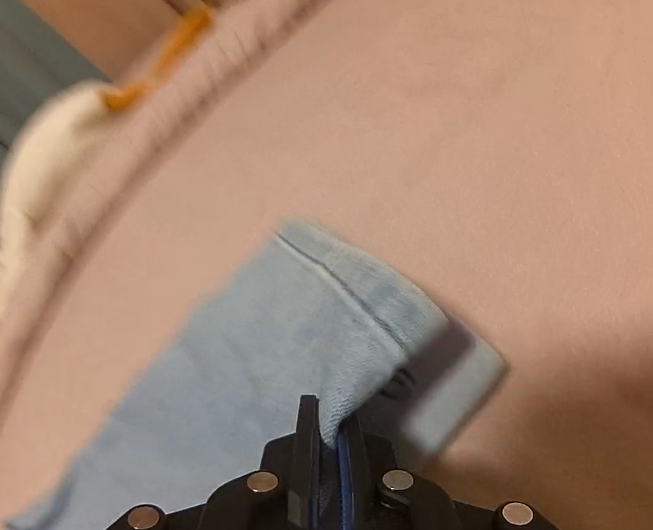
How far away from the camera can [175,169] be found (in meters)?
0.452

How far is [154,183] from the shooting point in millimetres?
481

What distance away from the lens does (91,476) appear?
20.4 cm

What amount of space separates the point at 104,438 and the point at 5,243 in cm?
76.6

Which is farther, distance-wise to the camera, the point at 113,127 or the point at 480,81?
the point at 113,127

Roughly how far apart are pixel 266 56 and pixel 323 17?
0.343 feet

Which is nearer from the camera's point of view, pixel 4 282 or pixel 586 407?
pixel 586 407

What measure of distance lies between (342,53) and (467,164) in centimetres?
24.3

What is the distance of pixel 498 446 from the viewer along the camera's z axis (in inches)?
3.93

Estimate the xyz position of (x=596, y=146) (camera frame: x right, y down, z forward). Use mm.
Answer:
(115, -54, 132)

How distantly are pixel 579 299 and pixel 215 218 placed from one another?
0.851 feet

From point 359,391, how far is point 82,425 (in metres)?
0.295

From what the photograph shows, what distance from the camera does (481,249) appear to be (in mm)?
142

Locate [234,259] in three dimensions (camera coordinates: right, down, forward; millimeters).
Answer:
(-59, -4, 245)

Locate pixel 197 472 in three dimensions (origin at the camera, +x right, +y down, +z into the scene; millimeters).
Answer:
(-62, 97, 158)

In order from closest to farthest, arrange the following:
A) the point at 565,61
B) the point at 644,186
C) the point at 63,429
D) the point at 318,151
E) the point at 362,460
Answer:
1. the point at 362,460
2. the point at 644,186
3. the point at 565,61
4. the point at 318,151
5. the point at 63,429

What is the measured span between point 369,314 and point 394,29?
0.298m

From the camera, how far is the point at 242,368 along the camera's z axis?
0.561ft

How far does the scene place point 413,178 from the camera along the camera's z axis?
18.6 cm

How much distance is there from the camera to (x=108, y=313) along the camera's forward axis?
0.350 metres

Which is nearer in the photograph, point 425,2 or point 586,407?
point 586,407

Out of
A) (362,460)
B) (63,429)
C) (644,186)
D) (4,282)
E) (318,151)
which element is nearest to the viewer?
(362,460)

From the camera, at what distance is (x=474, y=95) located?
0.195 meters
